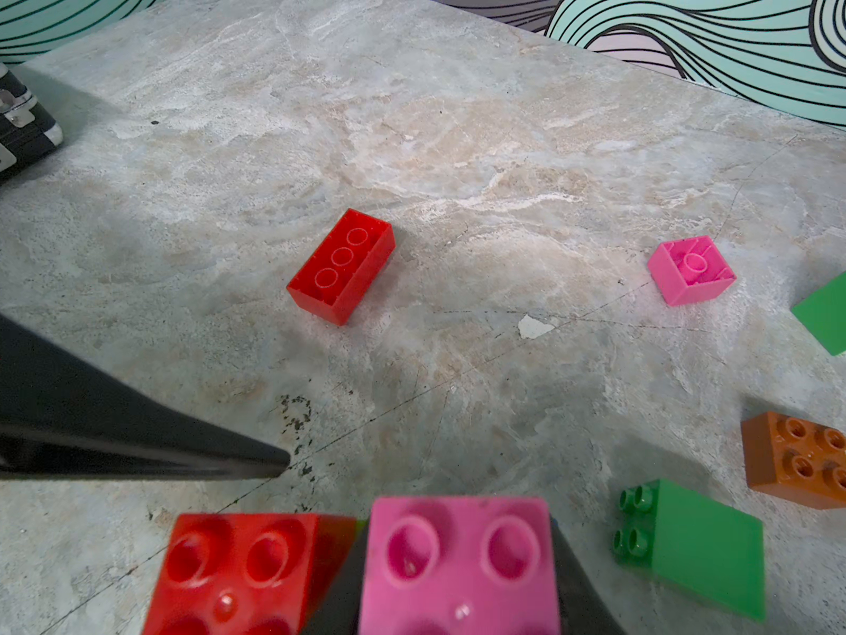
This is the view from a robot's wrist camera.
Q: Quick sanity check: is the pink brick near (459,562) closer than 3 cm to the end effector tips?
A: no
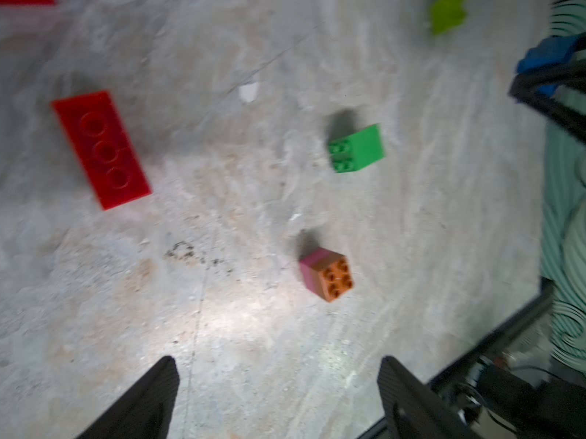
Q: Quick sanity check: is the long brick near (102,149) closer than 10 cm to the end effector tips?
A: no
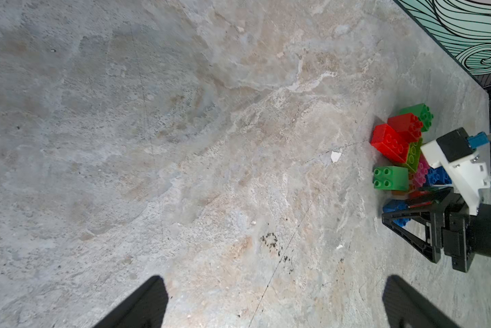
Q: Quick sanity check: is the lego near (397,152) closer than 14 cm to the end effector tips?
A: no
